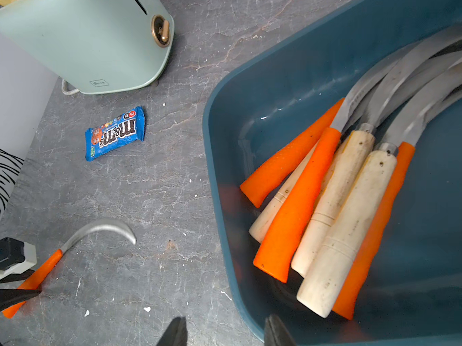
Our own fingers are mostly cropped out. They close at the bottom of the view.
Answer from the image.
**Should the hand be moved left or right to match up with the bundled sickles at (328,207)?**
Right.

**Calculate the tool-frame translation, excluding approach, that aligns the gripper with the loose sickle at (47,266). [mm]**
Left: 314 mm, down: 188 mm.

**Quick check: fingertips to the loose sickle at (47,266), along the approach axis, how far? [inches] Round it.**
10 in.

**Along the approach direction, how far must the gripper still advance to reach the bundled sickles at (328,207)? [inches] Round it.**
4 in.

